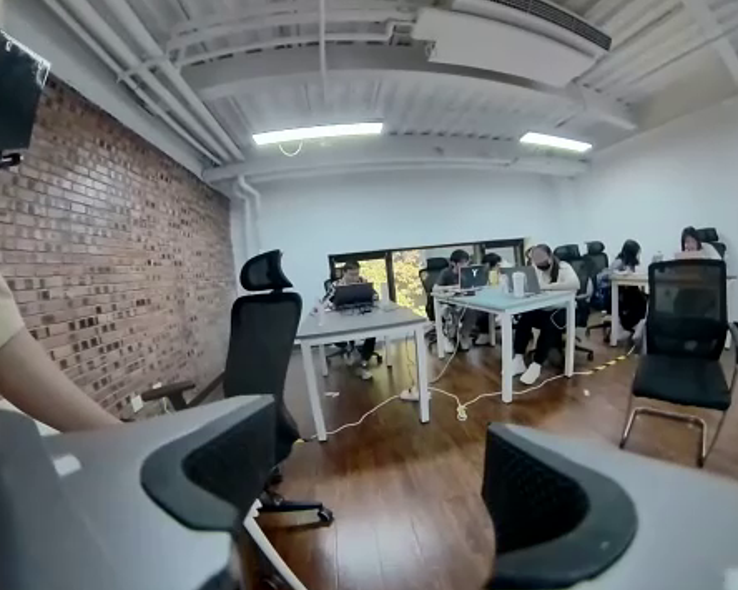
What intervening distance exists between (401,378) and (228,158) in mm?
2943

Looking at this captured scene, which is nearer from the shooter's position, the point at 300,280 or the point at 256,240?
the point at 256,240

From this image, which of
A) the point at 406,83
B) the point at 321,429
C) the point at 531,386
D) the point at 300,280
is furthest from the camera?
the point at 300,280

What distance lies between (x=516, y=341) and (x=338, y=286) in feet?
5.472

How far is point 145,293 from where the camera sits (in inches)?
59.50

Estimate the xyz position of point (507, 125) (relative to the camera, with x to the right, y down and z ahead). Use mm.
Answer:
(1882, -2284, 2722)

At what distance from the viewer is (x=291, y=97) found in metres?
2.024

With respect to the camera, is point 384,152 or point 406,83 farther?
point 384,152

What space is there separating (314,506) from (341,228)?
10.229 ft

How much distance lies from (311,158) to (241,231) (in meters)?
1.438

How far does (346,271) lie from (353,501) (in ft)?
6.040

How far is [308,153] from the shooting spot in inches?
102.20

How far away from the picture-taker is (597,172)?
9.189 feet

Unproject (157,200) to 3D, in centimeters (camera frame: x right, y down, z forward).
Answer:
(-176.4, -76.4, 164.6)

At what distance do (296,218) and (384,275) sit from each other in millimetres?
1533

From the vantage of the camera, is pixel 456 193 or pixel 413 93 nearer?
pixel 413 93

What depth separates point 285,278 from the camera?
981 millimetres

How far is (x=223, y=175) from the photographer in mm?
2448

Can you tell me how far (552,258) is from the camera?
1.856 m

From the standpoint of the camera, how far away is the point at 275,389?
86.6cm

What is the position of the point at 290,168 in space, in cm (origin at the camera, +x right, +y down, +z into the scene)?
(-90.0, -142.3, 258.5)

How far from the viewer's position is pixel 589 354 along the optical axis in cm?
187.6

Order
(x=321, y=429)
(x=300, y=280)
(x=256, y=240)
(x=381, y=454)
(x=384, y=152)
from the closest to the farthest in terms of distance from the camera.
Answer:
(x=381, y=454), (x=321, y=429), (x=384, y=152), (x=256, y=240), (x=300, y=280)
